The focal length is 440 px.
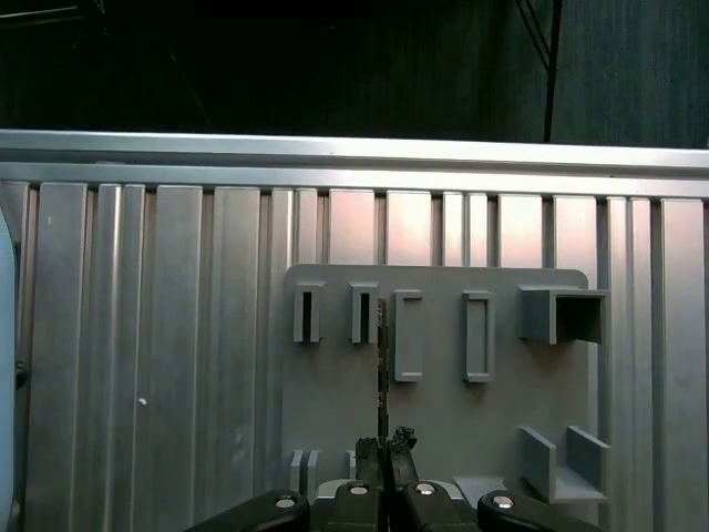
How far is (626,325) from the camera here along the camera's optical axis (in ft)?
1.010

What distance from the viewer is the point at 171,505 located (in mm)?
293

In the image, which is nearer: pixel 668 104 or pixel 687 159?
pixel 687 159

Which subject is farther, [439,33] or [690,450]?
[439,33]

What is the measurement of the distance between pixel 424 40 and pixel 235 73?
0.503 meters

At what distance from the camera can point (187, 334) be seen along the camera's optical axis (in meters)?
0.297

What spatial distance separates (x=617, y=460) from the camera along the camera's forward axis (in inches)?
11.92

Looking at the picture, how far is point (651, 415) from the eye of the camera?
1.006 feet

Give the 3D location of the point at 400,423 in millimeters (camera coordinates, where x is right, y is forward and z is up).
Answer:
(32, 293, -101)

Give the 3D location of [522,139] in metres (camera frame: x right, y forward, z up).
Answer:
(0.445, 1.147, 0.348)

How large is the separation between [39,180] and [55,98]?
41.34 inches

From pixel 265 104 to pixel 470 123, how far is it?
53.3cm

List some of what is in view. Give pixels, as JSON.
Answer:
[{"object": "ram", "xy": [382, 355]}]

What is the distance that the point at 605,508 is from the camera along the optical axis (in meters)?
0.302

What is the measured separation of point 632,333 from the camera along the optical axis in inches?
12.13

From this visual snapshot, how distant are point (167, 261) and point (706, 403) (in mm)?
390

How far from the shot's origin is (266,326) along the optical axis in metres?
0.299

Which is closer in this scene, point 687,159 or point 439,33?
point 687,159
